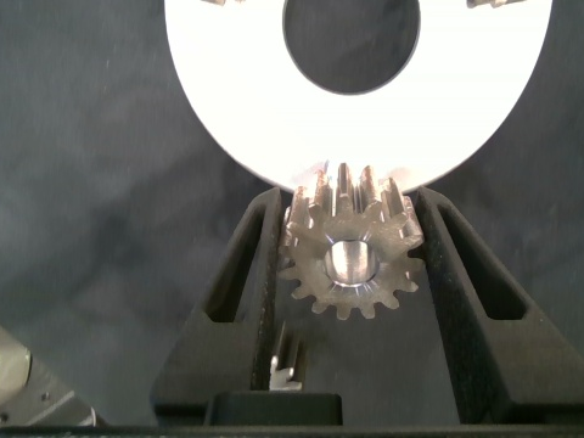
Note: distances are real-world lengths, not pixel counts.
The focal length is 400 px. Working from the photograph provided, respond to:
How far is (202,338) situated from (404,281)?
59 millimetres

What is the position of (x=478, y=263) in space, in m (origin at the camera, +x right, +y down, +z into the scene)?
(0.044, 0.010, 0.090)

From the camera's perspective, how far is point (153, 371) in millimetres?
243

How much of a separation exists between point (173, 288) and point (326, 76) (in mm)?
135

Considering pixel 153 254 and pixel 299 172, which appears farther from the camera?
pixel 153 254

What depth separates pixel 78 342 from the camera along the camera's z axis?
24.0 centimetres

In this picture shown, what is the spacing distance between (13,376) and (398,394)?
0.308 metres

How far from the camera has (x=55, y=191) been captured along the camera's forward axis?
0.198 meters

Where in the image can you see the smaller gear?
[351,258]

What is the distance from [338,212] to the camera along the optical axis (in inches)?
3.98

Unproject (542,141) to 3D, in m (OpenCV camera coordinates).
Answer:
(0.102, -0.031, 0.155)

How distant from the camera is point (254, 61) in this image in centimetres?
15.3

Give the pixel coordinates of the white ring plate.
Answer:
[220,84]

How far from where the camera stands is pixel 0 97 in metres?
0.181

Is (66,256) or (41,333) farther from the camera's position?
(41,333)

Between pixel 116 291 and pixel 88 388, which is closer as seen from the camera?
pixel 116 291

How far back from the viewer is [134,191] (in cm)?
19.2

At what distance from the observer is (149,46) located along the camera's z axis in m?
0.162

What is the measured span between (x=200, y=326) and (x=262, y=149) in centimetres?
10.3
